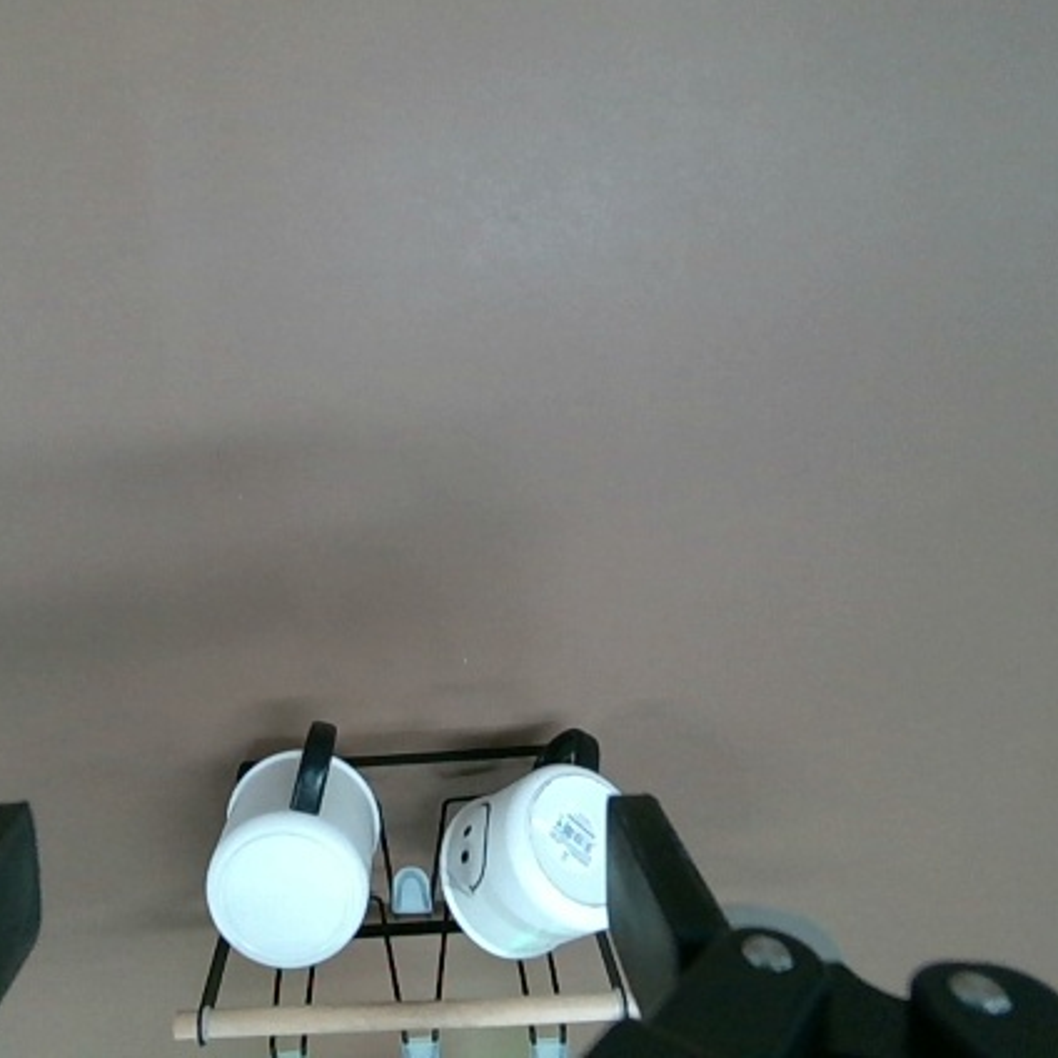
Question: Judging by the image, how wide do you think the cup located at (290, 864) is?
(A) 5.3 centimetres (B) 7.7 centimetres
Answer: B

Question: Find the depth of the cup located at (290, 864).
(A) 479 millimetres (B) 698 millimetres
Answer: A

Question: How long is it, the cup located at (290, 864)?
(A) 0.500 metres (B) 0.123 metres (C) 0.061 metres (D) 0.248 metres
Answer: B

